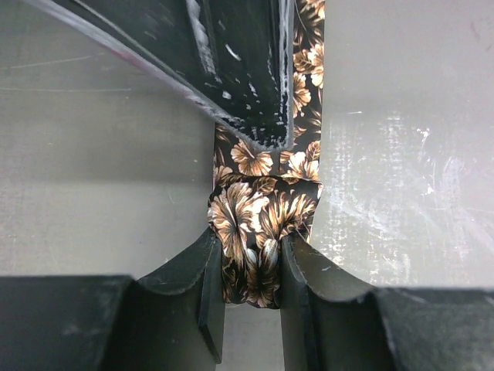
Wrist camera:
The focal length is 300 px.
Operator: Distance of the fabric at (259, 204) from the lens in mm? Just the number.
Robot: 115
